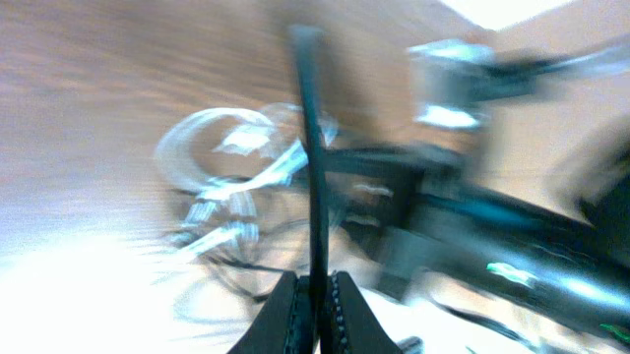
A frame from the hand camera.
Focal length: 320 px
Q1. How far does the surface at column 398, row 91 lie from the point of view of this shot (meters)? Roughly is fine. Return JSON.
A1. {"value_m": 0.63}

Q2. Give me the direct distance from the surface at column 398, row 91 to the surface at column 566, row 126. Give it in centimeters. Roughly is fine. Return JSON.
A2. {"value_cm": 43}

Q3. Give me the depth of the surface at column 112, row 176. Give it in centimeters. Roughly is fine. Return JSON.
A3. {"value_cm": 32}

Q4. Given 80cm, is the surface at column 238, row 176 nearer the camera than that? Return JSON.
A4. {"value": true}

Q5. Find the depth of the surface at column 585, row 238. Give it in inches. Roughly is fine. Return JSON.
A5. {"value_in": 6}

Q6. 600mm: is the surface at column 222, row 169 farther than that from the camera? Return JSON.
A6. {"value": false}

